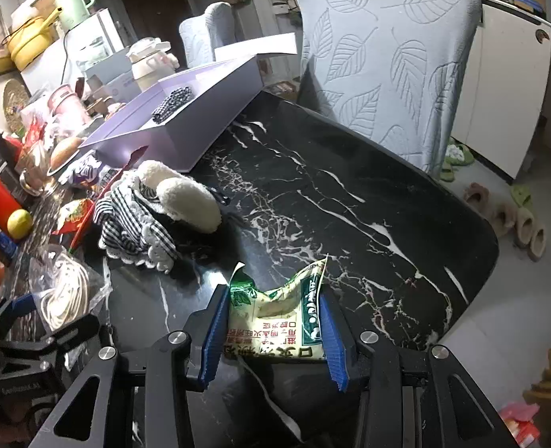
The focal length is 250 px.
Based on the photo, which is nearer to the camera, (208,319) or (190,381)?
(190,381)

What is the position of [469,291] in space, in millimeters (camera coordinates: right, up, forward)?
(114, -39, 107)

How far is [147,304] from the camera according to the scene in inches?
5.86

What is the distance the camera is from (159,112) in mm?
347

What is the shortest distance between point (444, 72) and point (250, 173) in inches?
14.40

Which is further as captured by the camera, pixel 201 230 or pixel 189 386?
pixel 201 230

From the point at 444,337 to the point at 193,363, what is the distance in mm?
126

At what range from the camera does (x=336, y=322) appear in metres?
0.084

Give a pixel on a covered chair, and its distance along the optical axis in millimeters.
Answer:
[390,73], 356 millimeters

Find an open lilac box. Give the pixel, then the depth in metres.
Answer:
[207,128], 0.249 metres

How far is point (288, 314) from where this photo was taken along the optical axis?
4.30 inches

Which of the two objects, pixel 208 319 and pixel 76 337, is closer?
pixel 208 319

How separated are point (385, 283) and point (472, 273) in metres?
0.060

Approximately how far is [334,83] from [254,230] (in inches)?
18.00

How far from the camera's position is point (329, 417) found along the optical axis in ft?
0.290

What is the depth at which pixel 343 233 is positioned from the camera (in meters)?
0.152

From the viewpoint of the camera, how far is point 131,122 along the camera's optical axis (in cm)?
35.7

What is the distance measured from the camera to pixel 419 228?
0.141 metres

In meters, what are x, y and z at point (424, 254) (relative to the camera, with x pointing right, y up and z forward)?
(0.091, -0.018, 0.129)
